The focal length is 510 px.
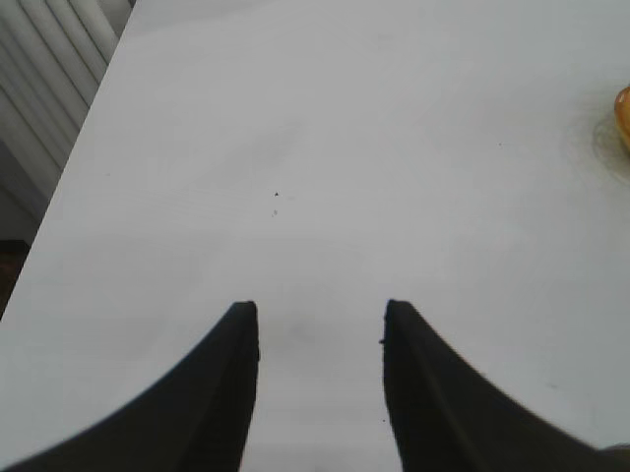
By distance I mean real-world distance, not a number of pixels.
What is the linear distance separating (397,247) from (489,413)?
1.104 ft

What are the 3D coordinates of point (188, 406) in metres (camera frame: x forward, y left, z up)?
(0.076, 0.020, -0.028)

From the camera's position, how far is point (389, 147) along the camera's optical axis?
47.8cm

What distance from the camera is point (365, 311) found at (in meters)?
0.38

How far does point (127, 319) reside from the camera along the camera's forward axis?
15.52 inches

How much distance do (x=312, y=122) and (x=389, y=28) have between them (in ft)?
0.58

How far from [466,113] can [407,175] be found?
0.329 feet

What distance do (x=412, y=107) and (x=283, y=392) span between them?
0.997 ft

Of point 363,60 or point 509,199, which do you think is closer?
point 509,199

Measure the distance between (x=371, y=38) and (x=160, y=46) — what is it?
246 millimetres

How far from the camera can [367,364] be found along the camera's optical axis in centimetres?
35.7

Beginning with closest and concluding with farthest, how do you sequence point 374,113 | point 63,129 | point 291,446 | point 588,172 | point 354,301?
point 291,446 → point 354,301 → point 588,172 → point 374,113 → point 63,129

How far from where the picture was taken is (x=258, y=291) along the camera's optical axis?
398mm

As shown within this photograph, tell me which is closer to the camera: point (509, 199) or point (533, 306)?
point (533, 306)

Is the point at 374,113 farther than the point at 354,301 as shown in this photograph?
Yes

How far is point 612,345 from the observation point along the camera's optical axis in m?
0.35

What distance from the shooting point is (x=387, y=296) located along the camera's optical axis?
15.18 inches

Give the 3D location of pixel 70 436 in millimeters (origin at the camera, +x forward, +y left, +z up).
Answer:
(348, 170, -145)

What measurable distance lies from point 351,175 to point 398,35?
21.8 centimetres

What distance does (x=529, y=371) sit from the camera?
0.35 metres

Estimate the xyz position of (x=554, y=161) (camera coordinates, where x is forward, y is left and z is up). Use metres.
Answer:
(0.450, -0.205, 0.054)

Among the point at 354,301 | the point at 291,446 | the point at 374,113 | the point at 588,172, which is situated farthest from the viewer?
the point at 374,113

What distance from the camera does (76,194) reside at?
475 millimetres
